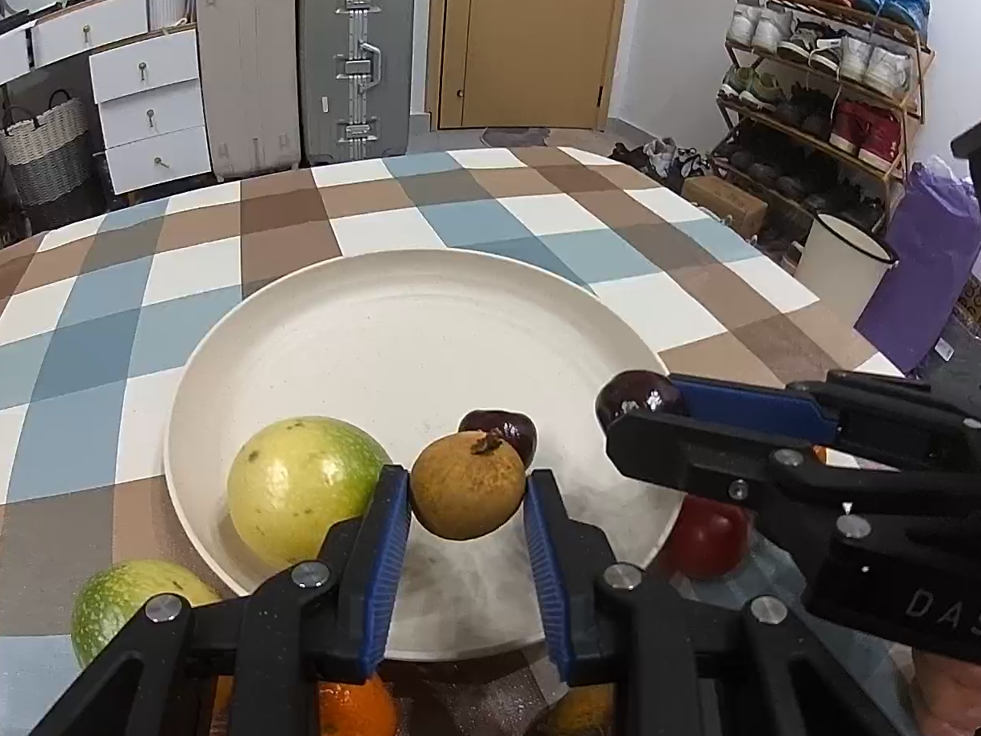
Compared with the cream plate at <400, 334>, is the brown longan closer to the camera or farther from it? closer
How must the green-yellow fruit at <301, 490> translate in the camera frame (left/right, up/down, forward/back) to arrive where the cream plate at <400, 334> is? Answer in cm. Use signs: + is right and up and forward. [+1.2, +4.5, +11.4]
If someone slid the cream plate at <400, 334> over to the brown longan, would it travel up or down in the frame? down
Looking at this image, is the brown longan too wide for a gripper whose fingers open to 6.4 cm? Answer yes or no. no
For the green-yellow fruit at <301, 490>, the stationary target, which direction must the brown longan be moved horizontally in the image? left
